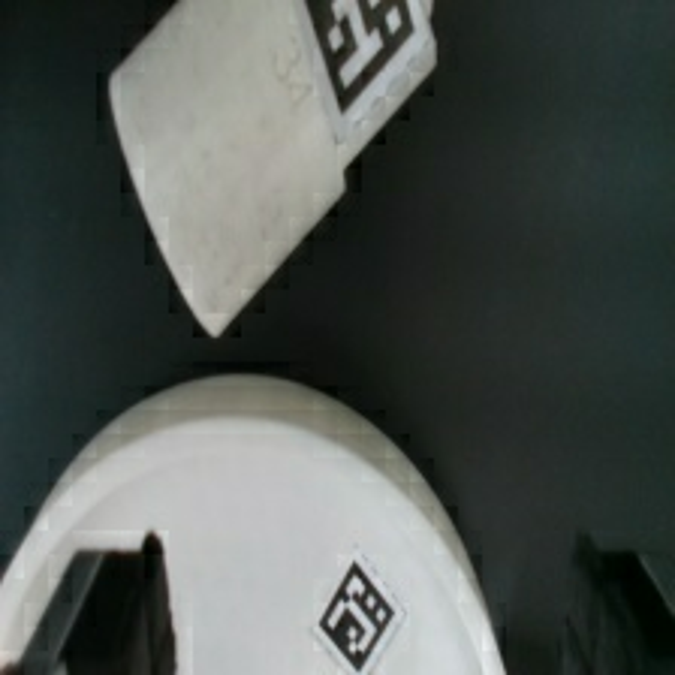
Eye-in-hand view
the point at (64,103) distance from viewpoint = 5.5 inches.
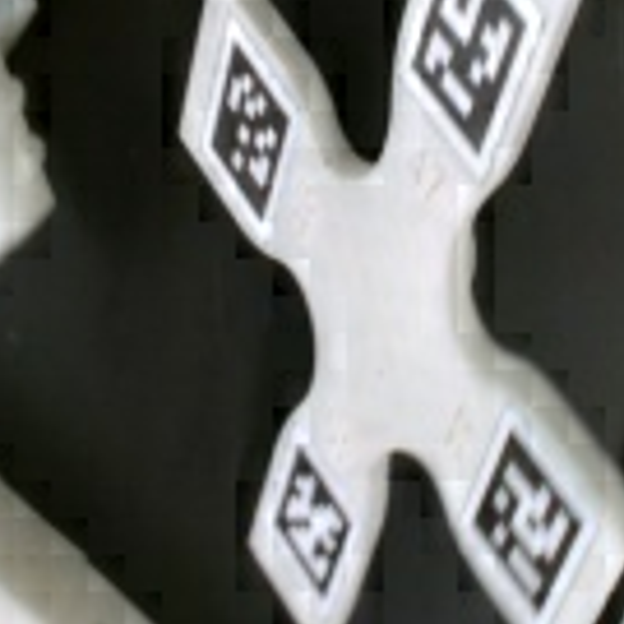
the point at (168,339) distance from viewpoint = 8.9 inches.
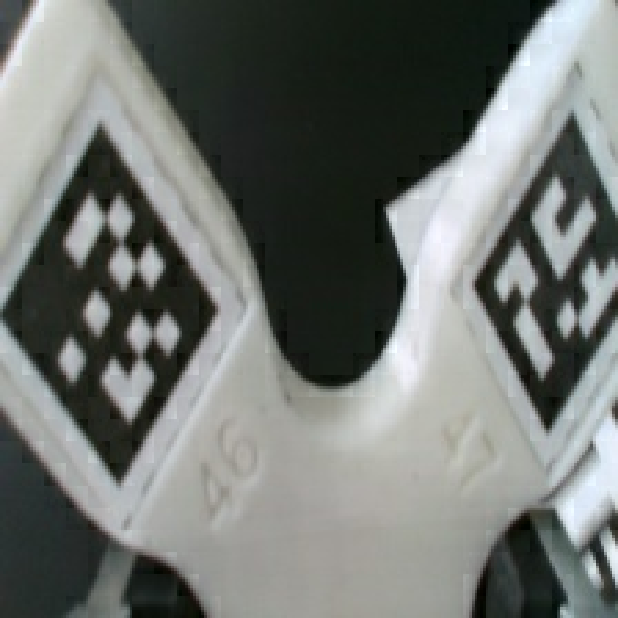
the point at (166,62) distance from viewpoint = 7.4 inches.
